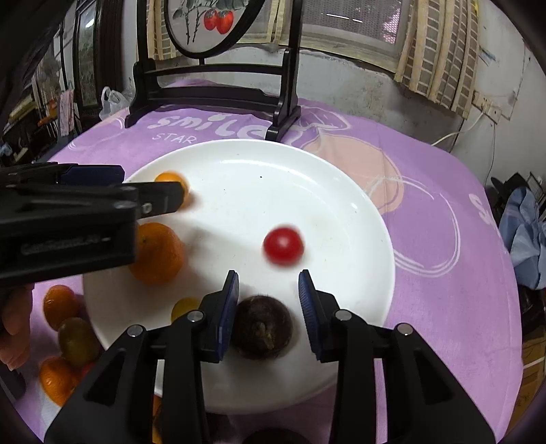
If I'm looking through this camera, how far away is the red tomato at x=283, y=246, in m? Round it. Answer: 0.15 meters
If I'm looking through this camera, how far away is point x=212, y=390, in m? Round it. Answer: 0.09 meters
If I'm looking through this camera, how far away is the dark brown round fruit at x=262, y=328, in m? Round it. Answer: 0.11 meters
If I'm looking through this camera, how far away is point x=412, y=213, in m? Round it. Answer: 0.21 meters
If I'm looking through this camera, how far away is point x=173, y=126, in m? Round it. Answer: 0.31 meters
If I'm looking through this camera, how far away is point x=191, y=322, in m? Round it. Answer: 0.07 meters
